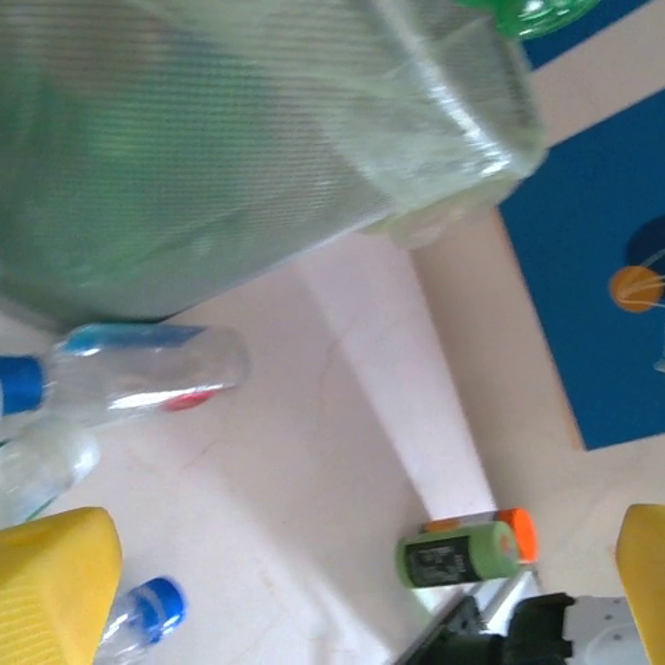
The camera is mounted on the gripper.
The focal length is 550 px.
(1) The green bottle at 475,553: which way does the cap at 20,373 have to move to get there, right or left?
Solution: right
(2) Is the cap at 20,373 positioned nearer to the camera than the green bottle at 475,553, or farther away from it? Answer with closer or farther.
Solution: closer
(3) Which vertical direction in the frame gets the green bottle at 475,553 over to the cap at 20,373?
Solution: up
